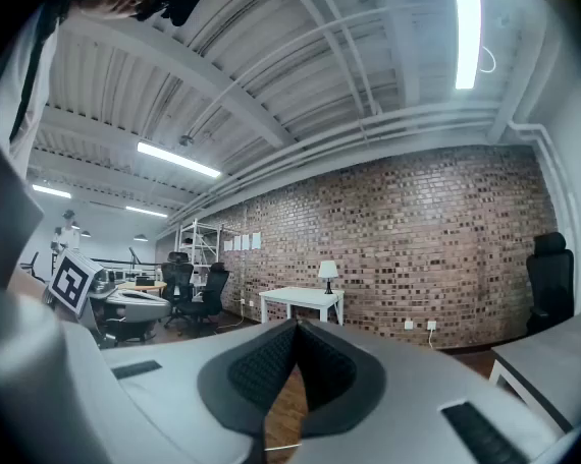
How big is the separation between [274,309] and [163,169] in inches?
131.45

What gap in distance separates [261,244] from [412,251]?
2.090m

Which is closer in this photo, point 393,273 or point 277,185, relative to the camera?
point 393,273

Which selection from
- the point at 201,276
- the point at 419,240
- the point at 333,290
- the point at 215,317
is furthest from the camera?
the point at 201,276

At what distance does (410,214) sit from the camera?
53.50 inches

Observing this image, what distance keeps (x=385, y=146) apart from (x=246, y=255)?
269.7 centimetres

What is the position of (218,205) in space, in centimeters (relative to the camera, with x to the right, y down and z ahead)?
(-172.2, -65.7, 348.8)

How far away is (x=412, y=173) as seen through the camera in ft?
4.549

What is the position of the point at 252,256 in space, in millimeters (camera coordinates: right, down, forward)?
(-656, 424, 2557)

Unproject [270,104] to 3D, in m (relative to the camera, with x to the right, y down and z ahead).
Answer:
(-0.246, -1.503, 1.513)

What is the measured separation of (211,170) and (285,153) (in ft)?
3.353

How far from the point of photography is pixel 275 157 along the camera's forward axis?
1.942m

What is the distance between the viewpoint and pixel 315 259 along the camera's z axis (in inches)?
75.22

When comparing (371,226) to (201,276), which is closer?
(371,226)

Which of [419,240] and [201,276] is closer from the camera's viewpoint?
[419,240]

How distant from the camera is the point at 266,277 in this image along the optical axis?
2317 mm

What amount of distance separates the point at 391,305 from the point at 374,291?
0.241 meters

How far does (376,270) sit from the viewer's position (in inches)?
58.11

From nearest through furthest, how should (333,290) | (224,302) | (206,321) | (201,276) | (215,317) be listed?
(333,290) → (206,321) → (215,317) → (224,302) → (201,276)

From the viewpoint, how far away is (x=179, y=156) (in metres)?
1.517

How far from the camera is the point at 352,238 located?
1691 millimetres

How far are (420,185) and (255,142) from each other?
7.404ft

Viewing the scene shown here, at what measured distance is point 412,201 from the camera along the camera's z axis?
1362 millimetres
